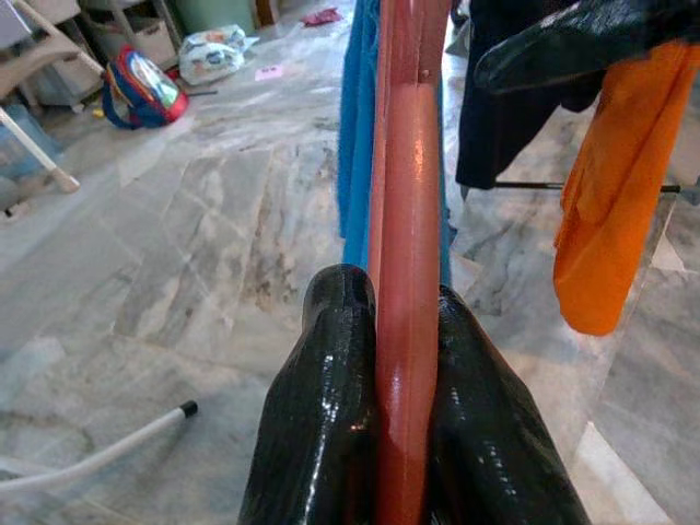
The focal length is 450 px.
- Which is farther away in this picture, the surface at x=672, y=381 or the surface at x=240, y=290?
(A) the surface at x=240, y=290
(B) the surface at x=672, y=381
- A
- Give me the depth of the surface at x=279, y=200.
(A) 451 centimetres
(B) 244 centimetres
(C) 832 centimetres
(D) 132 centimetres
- D
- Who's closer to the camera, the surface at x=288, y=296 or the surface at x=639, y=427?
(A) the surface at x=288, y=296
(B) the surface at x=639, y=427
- B
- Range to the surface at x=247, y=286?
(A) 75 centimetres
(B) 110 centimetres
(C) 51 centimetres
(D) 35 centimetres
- B
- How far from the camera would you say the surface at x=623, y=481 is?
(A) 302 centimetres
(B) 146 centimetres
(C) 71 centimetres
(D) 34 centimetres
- C
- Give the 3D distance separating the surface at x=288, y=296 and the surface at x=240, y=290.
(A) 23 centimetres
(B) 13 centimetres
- B
